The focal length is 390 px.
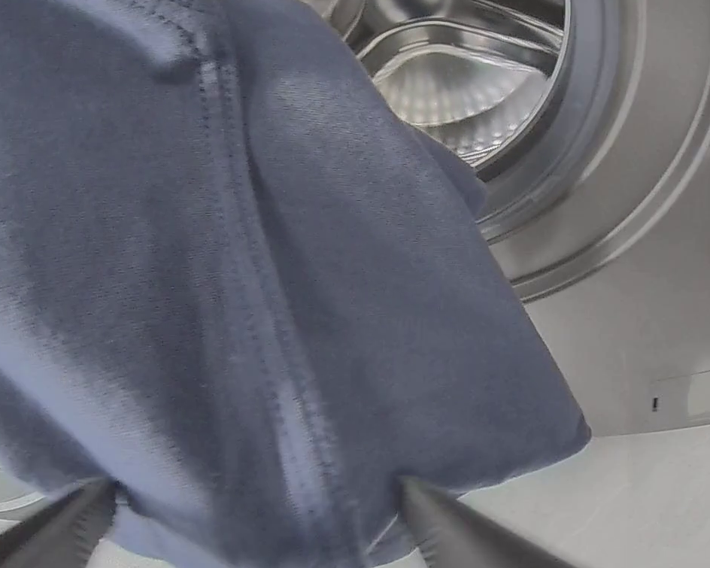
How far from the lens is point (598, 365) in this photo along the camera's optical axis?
326 millimetres

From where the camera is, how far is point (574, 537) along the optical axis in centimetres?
34.4

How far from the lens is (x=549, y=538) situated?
356 mm

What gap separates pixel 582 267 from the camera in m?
0.27

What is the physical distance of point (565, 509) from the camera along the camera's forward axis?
1.216ft

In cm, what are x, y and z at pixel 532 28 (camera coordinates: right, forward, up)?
(22.2, 40.5, 29.1)

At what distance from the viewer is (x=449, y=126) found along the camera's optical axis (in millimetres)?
500

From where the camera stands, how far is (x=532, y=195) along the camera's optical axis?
0.25 meters

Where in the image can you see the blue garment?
(189, 244)

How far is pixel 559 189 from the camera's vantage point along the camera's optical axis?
0.24m

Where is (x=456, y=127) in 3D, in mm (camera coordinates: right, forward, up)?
(137, 497, 200)

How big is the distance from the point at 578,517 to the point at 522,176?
1.143 feet
